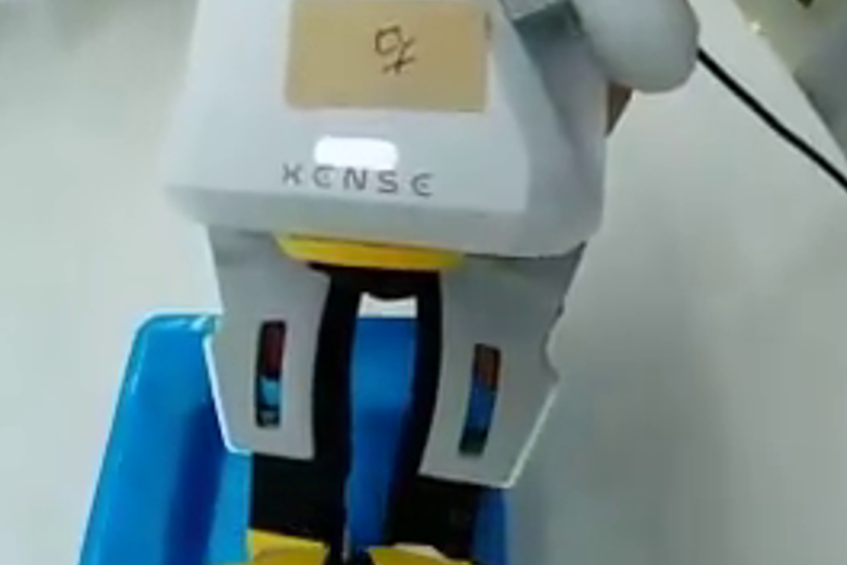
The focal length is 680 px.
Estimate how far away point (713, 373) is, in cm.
25.6
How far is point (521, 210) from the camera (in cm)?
8.3
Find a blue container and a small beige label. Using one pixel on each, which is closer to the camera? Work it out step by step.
Blue container: at (178, 489), depth ≈ 23.2 cm
Small beige label: at (364, 49), depth ≈ 8.4 cm
Depths: 8.4 < 23.2
Closer to the camera: small beige label
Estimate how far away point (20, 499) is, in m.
0.237
